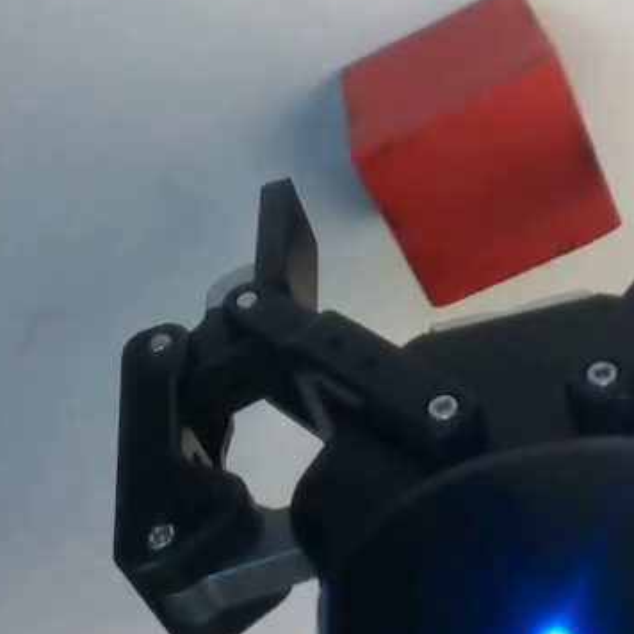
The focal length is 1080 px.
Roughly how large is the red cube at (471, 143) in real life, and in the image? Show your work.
True size ≈ 6.5 cm
Endpoints: (417, 33), (532, 266)
Size in the image = sqrt((532 - 417)^2 + (266 - 33)^2) = 260 px
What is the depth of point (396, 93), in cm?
24.8
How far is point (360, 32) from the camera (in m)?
0.272
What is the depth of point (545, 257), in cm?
25.1
